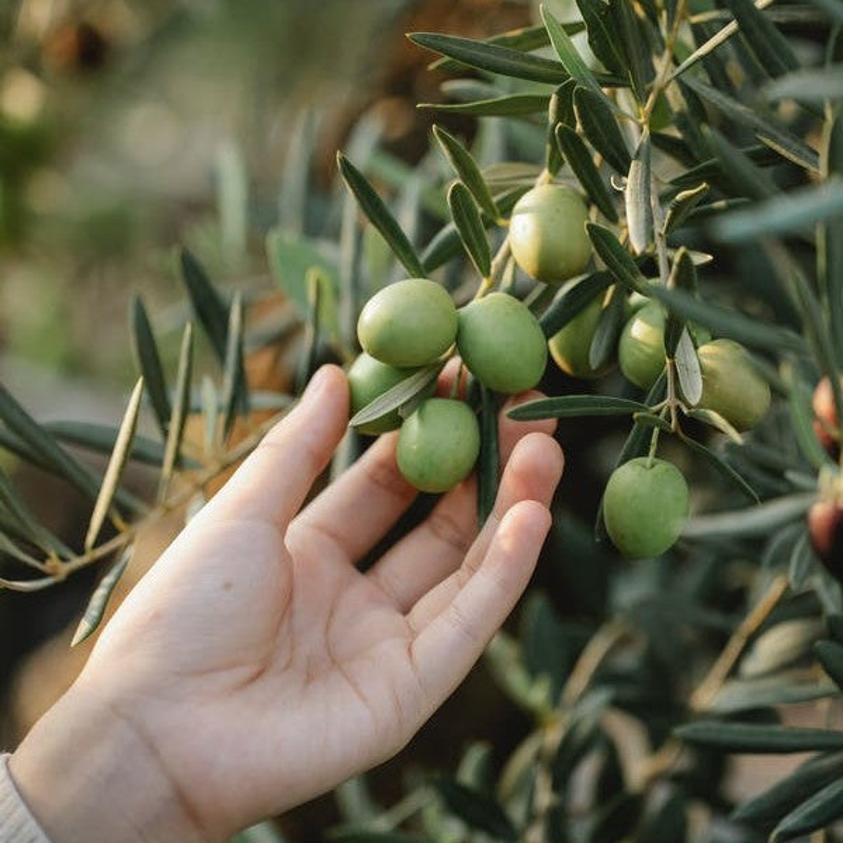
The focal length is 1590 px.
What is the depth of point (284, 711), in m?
0.435
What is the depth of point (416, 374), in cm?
39.6
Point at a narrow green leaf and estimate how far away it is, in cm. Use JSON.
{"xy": [179, 412], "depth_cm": 43.9}
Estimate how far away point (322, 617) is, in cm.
47.3
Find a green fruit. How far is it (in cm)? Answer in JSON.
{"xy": [645, 506], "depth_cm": 37.0}
